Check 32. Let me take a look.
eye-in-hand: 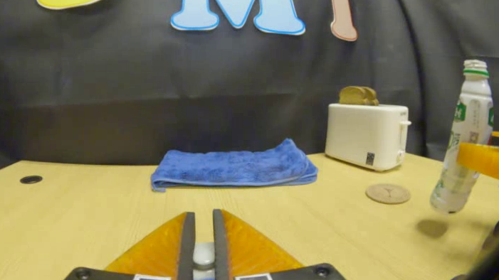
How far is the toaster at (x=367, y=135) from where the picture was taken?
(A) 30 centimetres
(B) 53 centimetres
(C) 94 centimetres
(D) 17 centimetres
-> B
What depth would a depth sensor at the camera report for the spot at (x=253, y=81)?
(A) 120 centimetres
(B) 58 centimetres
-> B
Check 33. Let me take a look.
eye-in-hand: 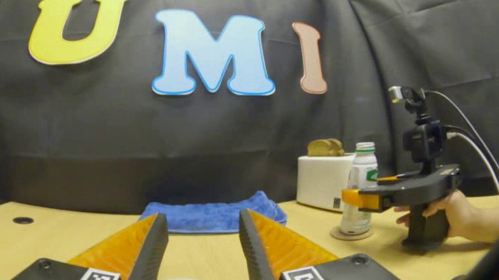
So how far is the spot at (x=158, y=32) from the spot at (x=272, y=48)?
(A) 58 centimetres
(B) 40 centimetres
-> B
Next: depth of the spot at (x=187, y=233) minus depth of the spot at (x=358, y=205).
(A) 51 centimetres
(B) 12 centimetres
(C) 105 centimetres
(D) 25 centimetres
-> B
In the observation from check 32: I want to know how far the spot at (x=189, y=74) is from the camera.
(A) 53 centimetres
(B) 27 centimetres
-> A
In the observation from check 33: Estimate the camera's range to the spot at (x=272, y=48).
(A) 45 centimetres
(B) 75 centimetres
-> B
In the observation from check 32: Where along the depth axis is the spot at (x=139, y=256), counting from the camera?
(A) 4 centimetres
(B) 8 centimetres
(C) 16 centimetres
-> B
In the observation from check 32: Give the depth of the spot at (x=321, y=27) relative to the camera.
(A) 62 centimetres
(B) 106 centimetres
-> A
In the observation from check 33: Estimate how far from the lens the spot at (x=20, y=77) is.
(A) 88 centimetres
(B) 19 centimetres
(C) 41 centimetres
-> C
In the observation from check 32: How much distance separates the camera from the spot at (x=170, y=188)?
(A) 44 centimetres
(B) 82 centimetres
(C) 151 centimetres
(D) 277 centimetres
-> A
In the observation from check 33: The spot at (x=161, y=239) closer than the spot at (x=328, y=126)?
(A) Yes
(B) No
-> A
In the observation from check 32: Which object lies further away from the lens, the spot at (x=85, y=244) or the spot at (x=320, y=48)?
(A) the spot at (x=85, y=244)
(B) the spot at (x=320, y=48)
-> B
